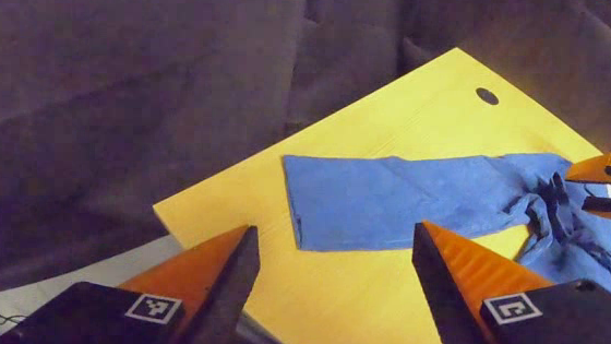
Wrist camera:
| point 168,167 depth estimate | 735 mm |
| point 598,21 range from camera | 418 mm |
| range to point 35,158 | 504 mm |
